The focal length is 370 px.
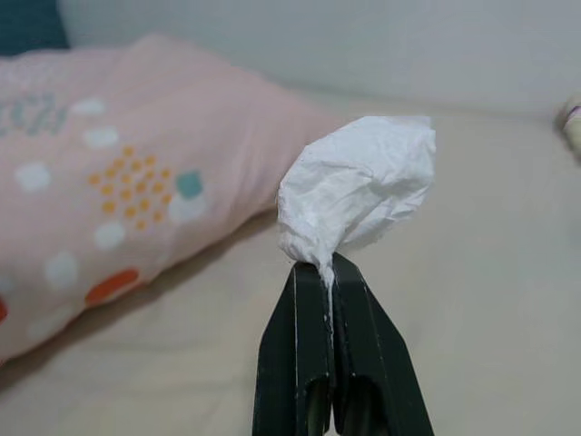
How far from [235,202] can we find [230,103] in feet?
0.386

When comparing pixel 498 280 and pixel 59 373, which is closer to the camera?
pixel 59 373

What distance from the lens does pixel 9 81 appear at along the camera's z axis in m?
0.311

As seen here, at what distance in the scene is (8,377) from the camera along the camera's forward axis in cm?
25.6

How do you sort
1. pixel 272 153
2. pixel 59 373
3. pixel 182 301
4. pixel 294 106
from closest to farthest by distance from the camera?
1. pixel 59 373
2. pixel 182 301
3. pixel 272 153
4. pixel 294 106

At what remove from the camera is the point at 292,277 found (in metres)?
0.090

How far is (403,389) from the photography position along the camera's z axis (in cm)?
6.4

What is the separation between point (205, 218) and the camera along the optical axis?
12.28 inches

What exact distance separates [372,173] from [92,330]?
27.5 cm

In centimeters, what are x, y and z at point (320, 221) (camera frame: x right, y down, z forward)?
(0.8, 0.2, 10.4)

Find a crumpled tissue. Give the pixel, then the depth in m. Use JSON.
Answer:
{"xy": [358, 185], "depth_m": 0.111}

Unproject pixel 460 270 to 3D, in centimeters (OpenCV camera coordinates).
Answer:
(16.8, 5.5, 36.3)

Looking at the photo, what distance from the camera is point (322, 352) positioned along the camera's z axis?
0.222ft

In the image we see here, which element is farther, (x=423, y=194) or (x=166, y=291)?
(x=166, y=291)

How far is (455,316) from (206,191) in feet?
0.785

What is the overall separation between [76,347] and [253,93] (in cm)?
30.6

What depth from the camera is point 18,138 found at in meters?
0.253

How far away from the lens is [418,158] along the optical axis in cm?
11.8
